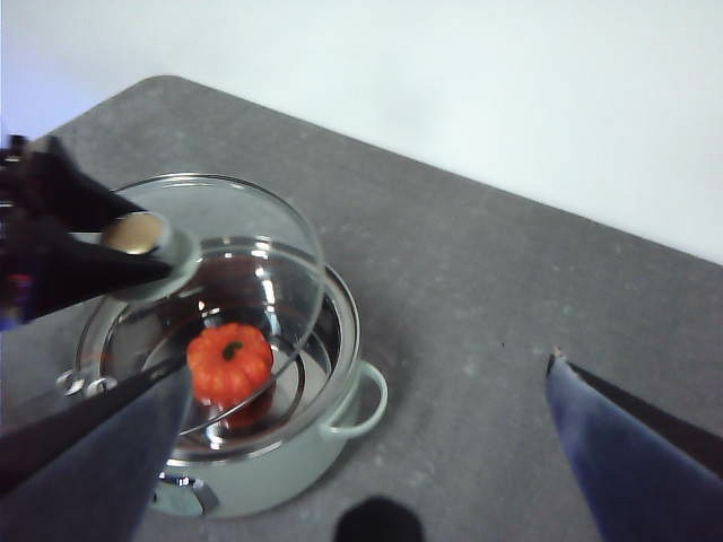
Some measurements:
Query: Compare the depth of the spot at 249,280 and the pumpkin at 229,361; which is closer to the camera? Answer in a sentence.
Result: Of the spot at 249,280 and the pumpkin at 229,361, the shallower in depth is the pumpkin at 229,361.
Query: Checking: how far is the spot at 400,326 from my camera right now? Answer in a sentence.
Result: The range from the camera to the spot at 400,326 is 62.3 cm.
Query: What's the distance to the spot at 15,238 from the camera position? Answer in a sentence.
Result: In this image, the depth of the spot at 15,238 is roughly 26.2 cm.
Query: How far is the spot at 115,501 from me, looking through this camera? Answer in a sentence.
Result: The camera depth at the spot at 115,501 is 9.5 cm.
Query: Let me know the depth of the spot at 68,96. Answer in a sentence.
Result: In camera coordinates, the spot at 68,96 has a depth of 118.1 cm.
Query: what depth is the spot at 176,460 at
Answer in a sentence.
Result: The spot at 176,460 appears at a camera distance of 36.4 cm.
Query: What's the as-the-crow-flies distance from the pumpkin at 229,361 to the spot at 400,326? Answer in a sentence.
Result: The real-world distance between the pumpkin at 229,361 and the spot at 400,326 is approximately 23.3 cm.
